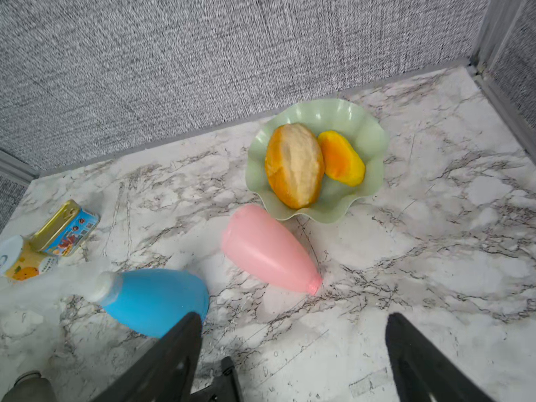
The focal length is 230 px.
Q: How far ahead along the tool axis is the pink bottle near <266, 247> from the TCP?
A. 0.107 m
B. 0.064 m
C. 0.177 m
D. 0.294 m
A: C
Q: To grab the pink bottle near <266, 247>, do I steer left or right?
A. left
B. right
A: A
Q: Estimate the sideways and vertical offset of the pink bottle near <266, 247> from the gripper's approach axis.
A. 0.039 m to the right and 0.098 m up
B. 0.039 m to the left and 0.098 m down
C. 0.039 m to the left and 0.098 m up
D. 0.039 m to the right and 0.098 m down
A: B
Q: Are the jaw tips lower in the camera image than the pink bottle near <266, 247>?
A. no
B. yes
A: B
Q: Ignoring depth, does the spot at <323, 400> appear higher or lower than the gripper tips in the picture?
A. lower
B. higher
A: A
